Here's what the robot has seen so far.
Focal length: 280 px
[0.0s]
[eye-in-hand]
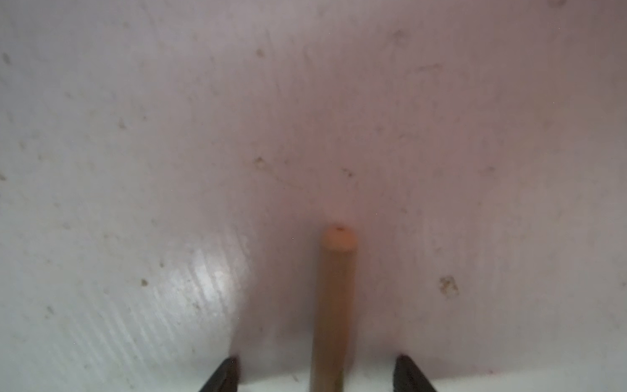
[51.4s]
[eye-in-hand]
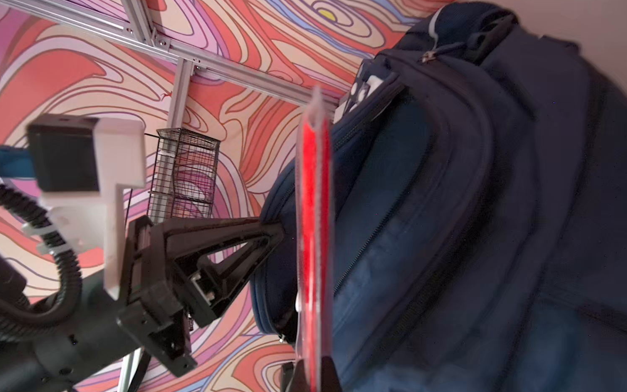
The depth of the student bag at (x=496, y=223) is 167mm.
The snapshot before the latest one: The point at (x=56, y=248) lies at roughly 80mm from the camera.
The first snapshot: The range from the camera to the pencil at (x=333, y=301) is 78mm.
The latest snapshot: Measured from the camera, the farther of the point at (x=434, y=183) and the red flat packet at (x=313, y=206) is the point at (x=434, y=183).
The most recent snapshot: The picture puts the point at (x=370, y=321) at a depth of 179mm.
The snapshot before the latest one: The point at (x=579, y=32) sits 63mm from the camera.
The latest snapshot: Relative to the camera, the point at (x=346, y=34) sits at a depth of 535mm.
